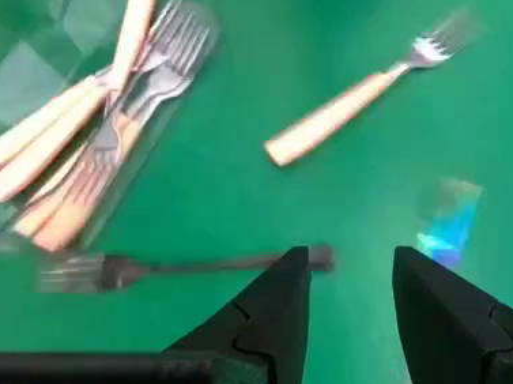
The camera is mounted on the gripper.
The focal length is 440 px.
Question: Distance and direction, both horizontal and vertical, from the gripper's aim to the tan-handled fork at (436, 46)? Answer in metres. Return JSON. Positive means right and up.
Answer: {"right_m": 0.096, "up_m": 0.040}

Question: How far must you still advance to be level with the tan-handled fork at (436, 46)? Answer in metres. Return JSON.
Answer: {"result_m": 0.282}

